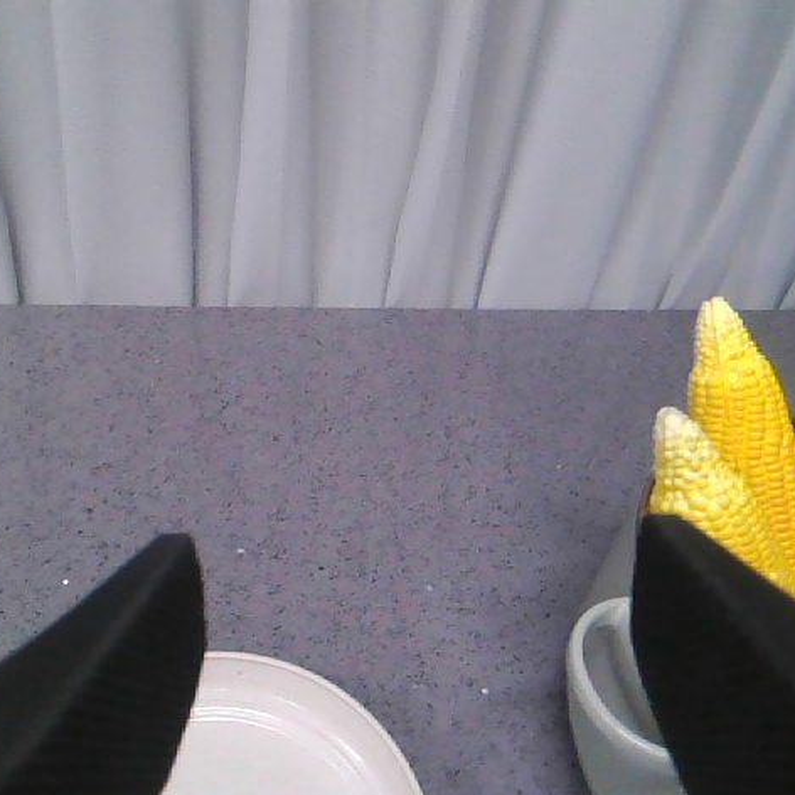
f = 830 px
Where along the depth axis is the white plate @ <273, 736>, counting from the camera (centimetres)? Just the number. -> 39.8
Seen from my wrist camera, is the white plate @ <273, 736> above or below my line, and how far (centimetres)? Just the number. Use signs: + is down. -> 23.5
How much lateral travel brings the tool tip in line with the white plate @ <273, 736> (centimetres)? Just the number. Count right as positive. -> -6.2
